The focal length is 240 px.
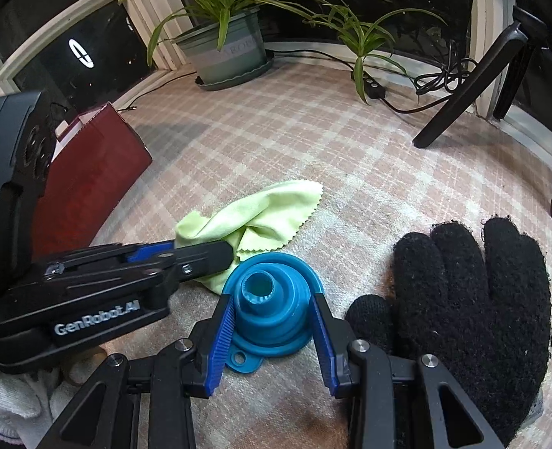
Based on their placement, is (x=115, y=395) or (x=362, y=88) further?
(x=362, y=88)

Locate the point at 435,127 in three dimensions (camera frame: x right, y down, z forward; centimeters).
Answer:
(13.5, -8.5, 15.5)

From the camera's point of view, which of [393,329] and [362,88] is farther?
[362,88]

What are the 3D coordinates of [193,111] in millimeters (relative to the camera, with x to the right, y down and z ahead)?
(-124, -174, 316)

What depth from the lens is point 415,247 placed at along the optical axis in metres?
0.11

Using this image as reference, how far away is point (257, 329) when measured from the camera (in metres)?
0.11

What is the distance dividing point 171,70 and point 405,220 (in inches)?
28.10

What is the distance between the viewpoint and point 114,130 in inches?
8.01

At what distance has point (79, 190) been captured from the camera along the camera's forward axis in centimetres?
19.0

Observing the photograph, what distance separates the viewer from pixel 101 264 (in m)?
0.12

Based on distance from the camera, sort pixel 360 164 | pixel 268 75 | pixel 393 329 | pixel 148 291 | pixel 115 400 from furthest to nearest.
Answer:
pixel 268 75 > pixel 360 164 > pixel 393 329 > pixel 148 291 > pixel 115 400

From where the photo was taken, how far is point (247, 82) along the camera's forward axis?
1.083ft

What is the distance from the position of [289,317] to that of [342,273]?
5.0 centimetres

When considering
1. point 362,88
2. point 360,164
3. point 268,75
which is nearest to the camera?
point 360,164

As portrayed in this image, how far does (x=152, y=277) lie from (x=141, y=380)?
38 mm

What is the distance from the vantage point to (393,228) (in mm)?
146

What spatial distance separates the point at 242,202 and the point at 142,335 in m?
0.13

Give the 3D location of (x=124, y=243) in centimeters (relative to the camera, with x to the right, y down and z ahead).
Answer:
(-15.2, 1.7, 20.2)

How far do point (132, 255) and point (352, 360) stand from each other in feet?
0.45

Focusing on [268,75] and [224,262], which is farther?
[268,75]

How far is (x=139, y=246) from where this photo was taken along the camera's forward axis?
136 millimetres

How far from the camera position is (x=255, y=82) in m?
0.32

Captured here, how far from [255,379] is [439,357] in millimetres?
100
